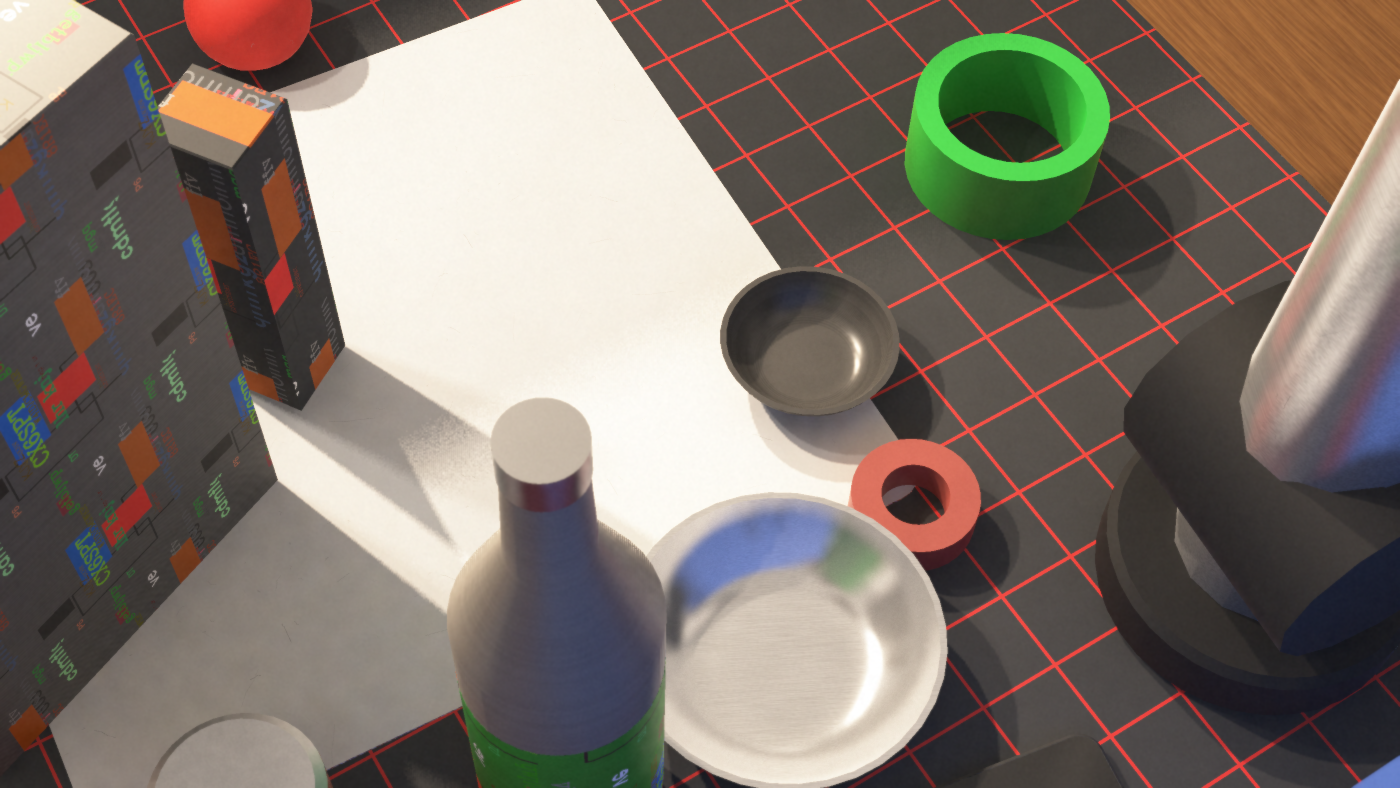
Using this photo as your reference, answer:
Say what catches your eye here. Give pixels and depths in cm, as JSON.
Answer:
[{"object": "box", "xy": [256, 229], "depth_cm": 80.6}]

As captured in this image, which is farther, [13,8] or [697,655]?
[697,655]

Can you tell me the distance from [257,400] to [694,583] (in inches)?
9.27

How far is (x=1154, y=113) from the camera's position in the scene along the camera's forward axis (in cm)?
103.8

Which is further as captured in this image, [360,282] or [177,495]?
[360,282]

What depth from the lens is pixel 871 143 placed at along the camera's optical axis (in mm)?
1022

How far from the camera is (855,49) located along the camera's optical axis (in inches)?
41.65

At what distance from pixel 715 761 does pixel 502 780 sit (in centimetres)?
12.4

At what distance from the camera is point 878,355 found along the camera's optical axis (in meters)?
0.931

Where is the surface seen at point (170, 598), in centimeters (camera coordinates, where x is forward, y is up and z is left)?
(86.6, -9.3, 24.0)

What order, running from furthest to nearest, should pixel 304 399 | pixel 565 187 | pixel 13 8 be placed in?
1. pixel 565 187
2. pixel 304 399
3. pixel 13 8

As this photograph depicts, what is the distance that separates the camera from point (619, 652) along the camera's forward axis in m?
0.638

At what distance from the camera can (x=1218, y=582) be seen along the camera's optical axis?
829 millimetres

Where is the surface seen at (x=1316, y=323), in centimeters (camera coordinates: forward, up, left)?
(69.5, 2.6, -22.4)

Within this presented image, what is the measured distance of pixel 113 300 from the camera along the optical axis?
714 millimetres

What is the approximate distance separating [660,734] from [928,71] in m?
0.416

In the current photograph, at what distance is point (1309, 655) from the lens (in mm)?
826

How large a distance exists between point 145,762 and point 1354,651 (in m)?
0.525
